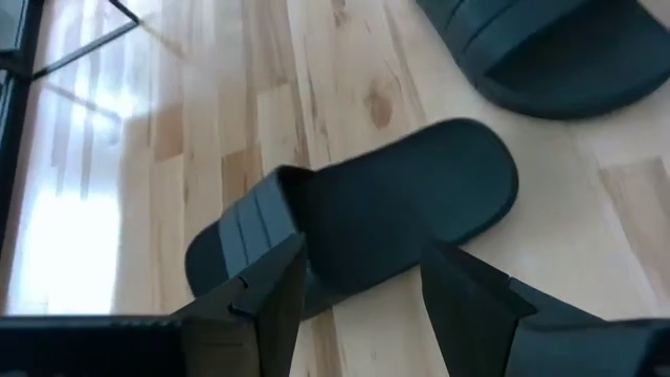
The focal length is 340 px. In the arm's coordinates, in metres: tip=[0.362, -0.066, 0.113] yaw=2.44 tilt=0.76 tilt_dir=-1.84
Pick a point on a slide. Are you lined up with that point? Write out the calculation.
Slide: at (356, 226)
Spot straight below the gripper: (426, 277)
Offset right in the image ~ -0.034 m
Offset up in the image ~ 0.030 m
Image right, in the arm's axes = (cos(yaw), sin(yaw)) = (cos(2.44), sin(2.44)) = (-0.764, 0.645)
Image up, in the arm's axes = (-sin(yaw), cos(yaw)) = (-0.645, -0.764)
Move = offset right * image right + offset up * image up = -0.034 * (-0.764, 0.645) + 0.030 * (-0.645, -0.764) = (0.007, -0.045) m
Target = tip + move = (0.362, -0.066) + (0.007, -0.045) = (0.369, -0.111) m
Distance to move = sqrt(0.007**2 + (-0.045)**2) = 0.046 m
Lined up (within 0.02 m)? 0.046 >= 0.02, so no
